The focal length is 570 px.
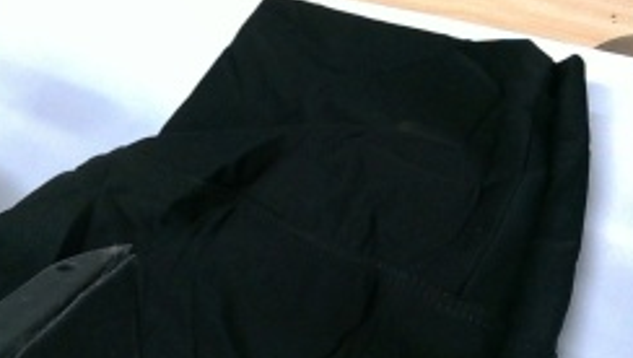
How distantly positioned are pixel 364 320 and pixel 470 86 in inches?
3.70

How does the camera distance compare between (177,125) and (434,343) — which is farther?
(177,125)

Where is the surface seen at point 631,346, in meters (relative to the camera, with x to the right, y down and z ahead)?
(0.087, 0.046, 0.147)

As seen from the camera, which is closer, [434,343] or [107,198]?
[434,343]

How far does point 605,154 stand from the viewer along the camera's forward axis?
0.187 m

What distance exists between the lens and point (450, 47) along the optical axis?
21.5 centimetres

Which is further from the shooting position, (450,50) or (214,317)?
(450,50)

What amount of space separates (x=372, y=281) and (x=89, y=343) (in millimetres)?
105

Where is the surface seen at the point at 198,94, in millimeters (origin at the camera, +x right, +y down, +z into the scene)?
(-53, -38, 264)

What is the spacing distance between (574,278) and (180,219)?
0.434ft

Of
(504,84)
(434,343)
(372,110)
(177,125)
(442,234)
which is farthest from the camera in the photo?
(177,125)

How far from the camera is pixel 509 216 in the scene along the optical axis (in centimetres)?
16.5

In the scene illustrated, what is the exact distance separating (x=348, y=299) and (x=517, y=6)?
18.7 centimetres

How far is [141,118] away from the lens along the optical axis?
0.283 meters

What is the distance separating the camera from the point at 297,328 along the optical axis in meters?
0.170

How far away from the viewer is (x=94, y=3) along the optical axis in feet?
1.211

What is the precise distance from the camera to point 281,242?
0.620 ft

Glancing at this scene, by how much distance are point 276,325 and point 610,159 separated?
0.124 meters

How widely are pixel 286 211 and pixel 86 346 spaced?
12.6 cm

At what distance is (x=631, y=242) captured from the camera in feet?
0.541

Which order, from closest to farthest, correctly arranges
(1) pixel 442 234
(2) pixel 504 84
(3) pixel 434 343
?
(3) pixel 434 343
(1) pixel 442 234
(2) pixel 504 84

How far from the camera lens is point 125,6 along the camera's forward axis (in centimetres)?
35.5

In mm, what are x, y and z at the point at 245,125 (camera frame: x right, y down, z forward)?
(-30, -22, 244)
